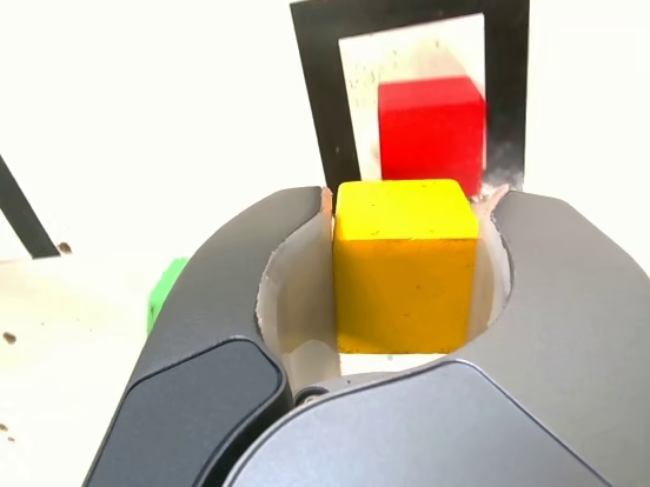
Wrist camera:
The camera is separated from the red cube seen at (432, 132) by one hundred seventy-five millimetres.
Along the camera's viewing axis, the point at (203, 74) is two hundred eleven millimetres out.
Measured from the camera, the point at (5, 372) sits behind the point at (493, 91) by one hundred forty-two millimetres.
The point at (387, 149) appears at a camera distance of one hundred eighty millimetres.
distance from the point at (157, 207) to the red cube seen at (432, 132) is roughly one hundred fifty-six millimetres
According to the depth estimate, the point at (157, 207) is two hundred fifty-three millimetres from the camera.
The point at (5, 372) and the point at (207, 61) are two hundred ninety-three millimetres apart.
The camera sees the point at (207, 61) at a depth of two hundred seven millimetres.
